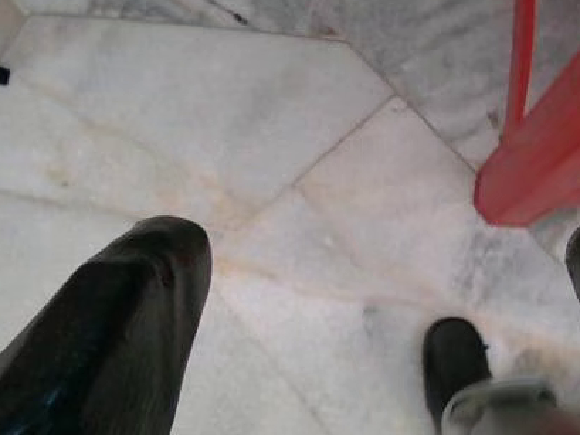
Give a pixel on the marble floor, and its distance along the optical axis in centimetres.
[265, 109], 69.0 centimeters
